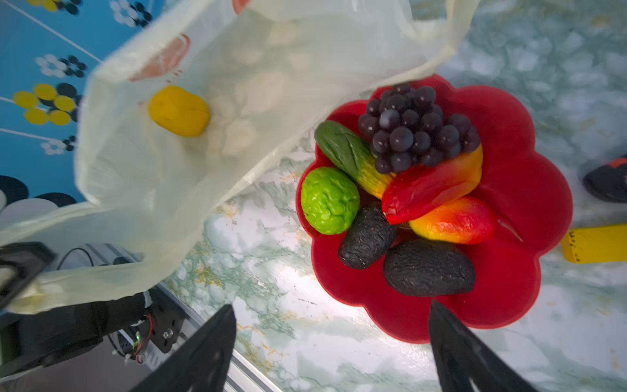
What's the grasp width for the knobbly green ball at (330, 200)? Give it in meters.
0.062
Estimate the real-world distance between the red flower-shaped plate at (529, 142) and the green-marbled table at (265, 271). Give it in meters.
0.342
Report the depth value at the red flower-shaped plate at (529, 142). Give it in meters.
0.195
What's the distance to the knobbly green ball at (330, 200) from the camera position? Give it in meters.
0.216
